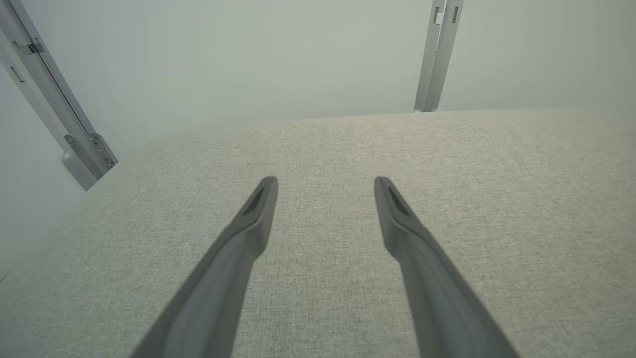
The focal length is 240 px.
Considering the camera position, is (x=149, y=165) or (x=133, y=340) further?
(x=149, y=165)

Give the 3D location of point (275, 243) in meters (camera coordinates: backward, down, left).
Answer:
(-0.203, 0.061, 0.036)

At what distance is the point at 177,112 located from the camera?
2.263 ft

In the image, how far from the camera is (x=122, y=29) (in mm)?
556

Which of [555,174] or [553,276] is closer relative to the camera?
[553,276]

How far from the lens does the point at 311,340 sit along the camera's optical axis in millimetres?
149

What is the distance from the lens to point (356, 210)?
0.224m

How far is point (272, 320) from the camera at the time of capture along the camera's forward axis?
158mm

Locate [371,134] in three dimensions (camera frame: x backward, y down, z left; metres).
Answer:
(-0.343, -0.053, -0.076)

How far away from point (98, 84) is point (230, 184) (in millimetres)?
668

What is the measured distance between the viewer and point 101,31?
555 millimetres

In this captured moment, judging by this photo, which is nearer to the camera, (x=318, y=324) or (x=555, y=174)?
(x=318, y=324)

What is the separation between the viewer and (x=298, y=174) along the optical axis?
0.892 ft

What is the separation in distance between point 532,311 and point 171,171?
37.2 centimetres

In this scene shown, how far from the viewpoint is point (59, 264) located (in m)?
0.207

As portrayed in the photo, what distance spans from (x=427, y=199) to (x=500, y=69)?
25.51 inches

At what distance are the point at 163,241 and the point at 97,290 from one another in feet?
0.187

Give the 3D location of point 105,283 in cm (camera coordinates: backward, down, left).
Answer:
(-18.6, 9.0, 17.2)

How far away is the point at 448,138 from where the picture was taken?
1.047 ft

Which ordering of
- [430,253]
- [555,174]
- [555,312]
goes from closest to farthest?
1. [430,253]
2. [555,312]
3. [555,174]

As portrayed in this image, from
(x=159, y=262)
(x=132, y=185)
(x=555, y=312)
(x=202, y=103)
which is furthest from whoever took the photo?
(x=202, y=103)

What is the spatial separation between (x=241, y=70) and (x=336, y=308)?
62.2 centimetres

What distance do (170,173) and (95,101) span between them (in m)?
0.607
